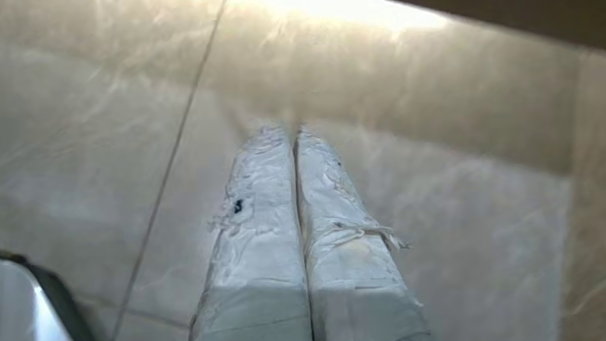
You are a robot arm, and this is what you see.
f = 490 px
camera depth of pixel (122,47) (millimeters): 669
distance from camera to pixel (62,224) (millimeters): 589
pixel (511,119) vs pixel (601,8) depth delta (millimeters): 229
